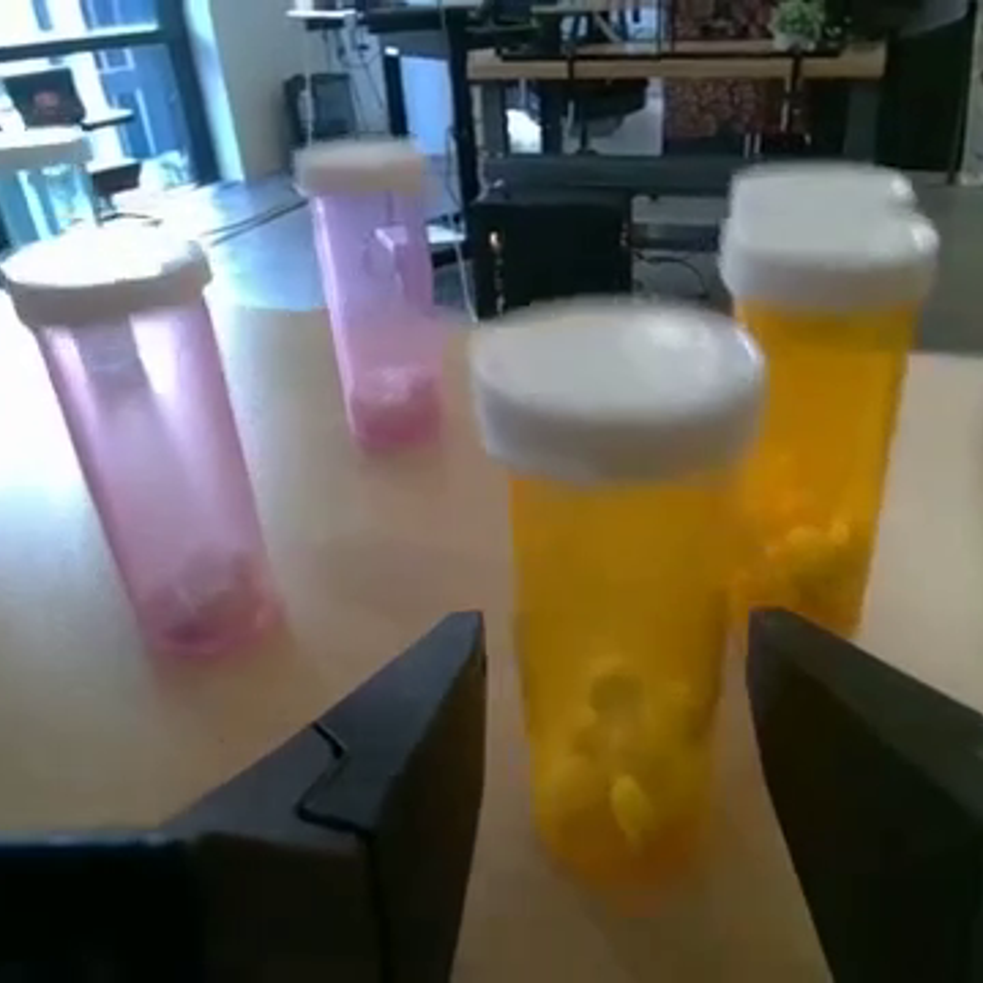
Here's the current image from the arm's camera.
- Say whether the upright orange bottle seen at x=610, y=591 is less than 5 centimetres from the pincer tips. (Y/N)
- Y.
